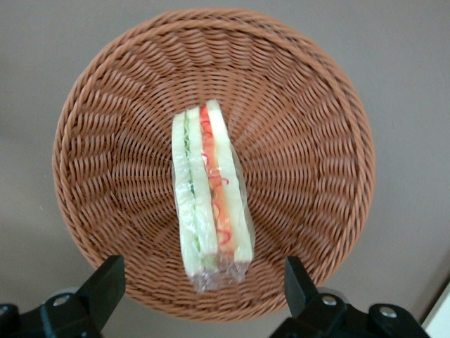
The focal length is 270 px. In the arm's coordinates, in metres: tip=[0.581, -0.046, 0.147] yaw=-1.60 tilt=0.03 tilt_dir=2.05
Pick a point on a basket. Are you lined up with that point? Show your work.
Basket: at (316, 141)
Going straight down, the gripper lands at: (209, 244)
Offset right in the picture ~ 0.103 m
Offset up in the picture ~ 0.062 m
Picture right, in the arm's axes = (cos(yaw), sin(yaw)) = (cos(-1.60), sin(-1.60)) = (-0.029, -1.000)
Picture up, in the arm's axes = (-sin(yaw), cos(yaw)) = (1.000, -0.029)
Move = offset right * picture right + offset up * picture up = 0.103 * (-0.029, -1.000) + 0.062 * (1.000, -0.029) = (0.059, -0.105) m
New position = tip + move = (0.581, -0.046) + (0.059, -0.105) = (0.640, -0.151) m
Length of the move = sqrt(0.059**2 + (-0.105)**2) = 0.120 m
Lined up (within 0.02 m)? 0.120 >= 0.02, so no
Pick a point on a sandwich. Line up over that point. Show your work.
Sandwich: at (210, 198)
Going straight down, the gripper lands at: (209, 244)
Offset right in the picture ~ -0.001 m
Offset up in the picture ~ 0.025 m
Picture right, in the arm's axes = (cos(yaw), sin(yaw)) = (cos(-1.60), sin(-1.60)) = (-0.029, -1.000)
Picture up, in the arm's axes = (-sin(yaw), cos(yaw)) = (1.000, -0.029)
Move = offset right * picture right + offset up * picture up = -0.001 * (-0.029, -1.000) + 0.025 * (1.000, -0.029) = (0.025, 0.000) m
New position = tip + move = (0.581, -0.046) + (0.025, 0.000) = (0.606, -0.046) m
Length of the move = sqrt(0.025**2 + 0.000**2) = 0.025 m
Already lined up (within 0.02 m)? 0.025 >= 0.02, so no
